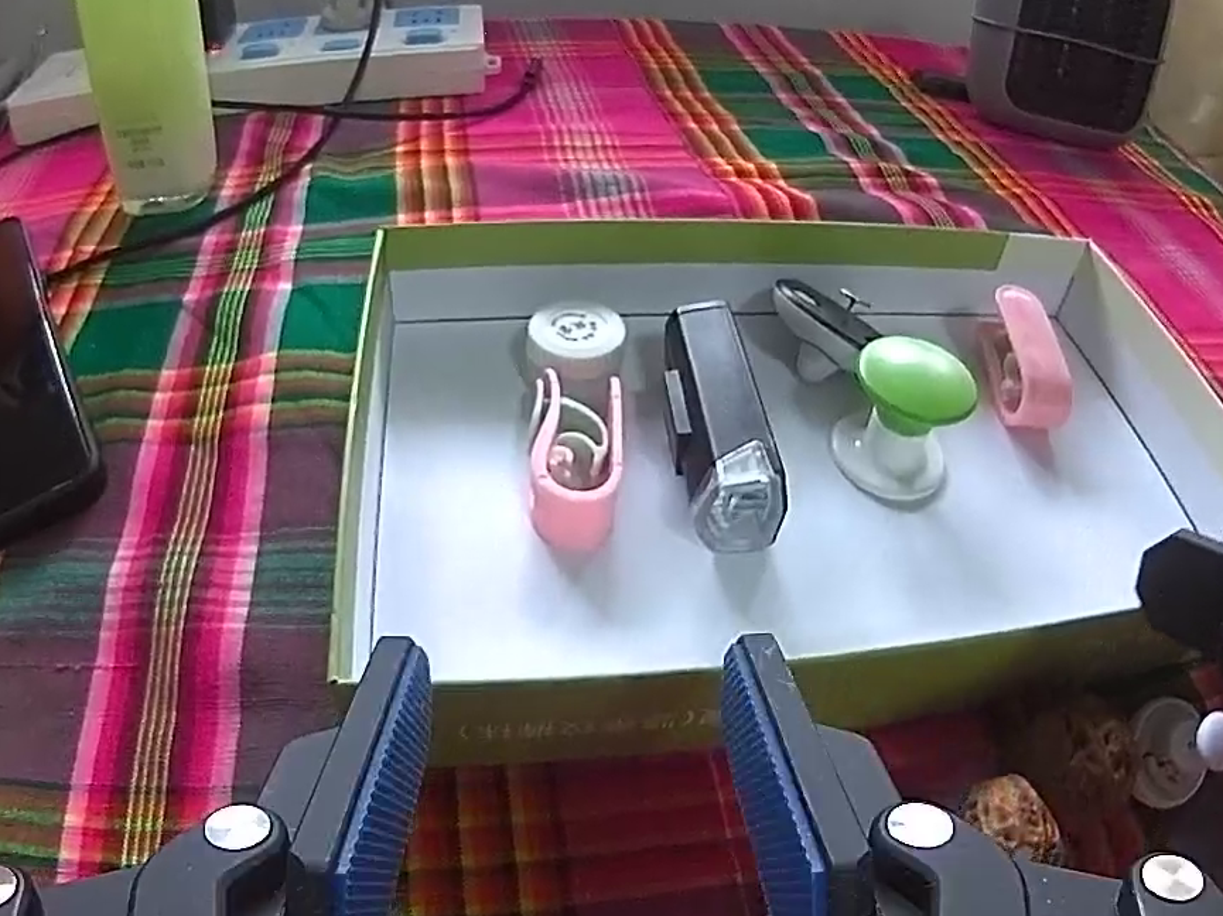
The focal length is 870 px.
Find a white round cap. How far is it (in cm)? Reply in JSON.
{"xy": [576, 344], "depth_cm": 22.9}
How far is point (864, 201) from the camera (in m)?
0.332
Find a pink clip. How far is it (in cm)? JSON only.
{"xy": [576, 468], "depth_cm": 20.9}
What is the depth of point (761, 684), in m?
0.104
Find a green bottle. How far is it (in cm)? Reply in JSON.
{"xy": [144, 30], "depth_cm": 26.7}
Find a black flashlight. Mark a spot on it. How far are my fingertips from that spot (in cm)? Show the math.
Where the fingertips would meet: at (572, 664), depth ≈ 13.1 cm
Black flashlight: at (717, 426), depth ≈ 20.0 cm
Forward = object depth - fingertip depth = 20.0 - 13.1 = 6.9 cm
Right of the fingertips ≈ 3.4 cm
Down from the fingertips ≈ -3.7 cm
Total distance = √(forward² + right² + down²) = √(6.9² + 3.4² + (-3.7)²) = 8.5 cm
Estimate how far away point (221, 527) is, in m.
0.209
